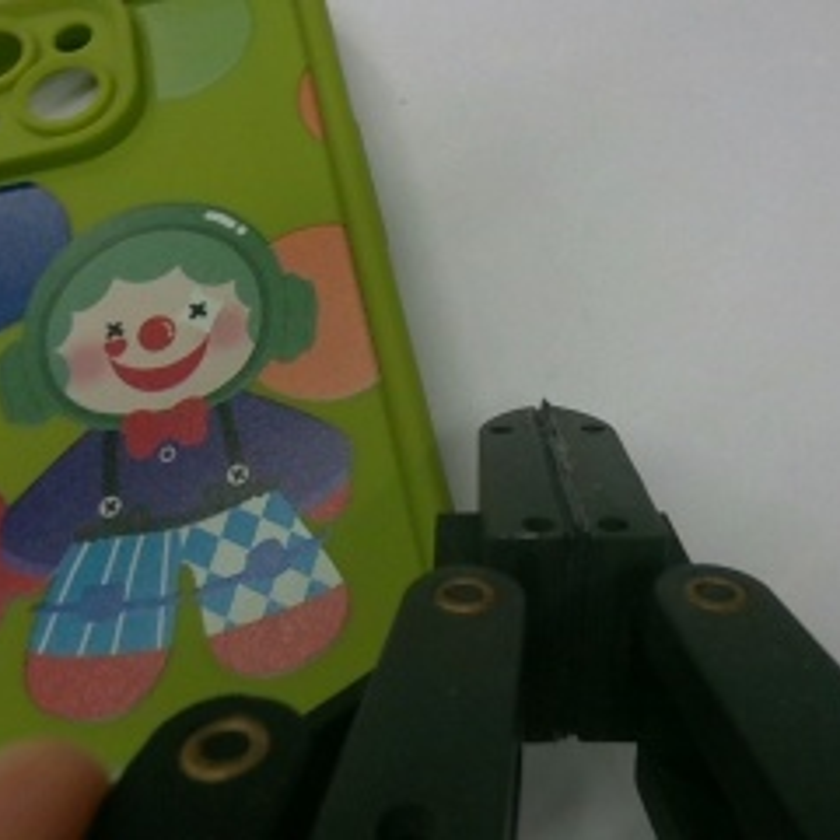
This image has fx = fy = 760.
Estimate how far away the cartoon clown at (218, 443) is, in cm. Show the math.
Real size ~ 4.4 cm
Endpoints: (36, 480), (321, 423)
Size in pixels = sqrt((321 - 36)**2 + (480 - 423)**2) = 291 px
Depth = focal length * real size / size in pixels = 760 * 4.4 / 291 = 11.5 cm
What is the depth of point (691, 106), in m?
0.147
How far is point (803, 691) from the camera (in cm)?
5.7
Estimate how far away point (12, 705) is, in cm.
10.6
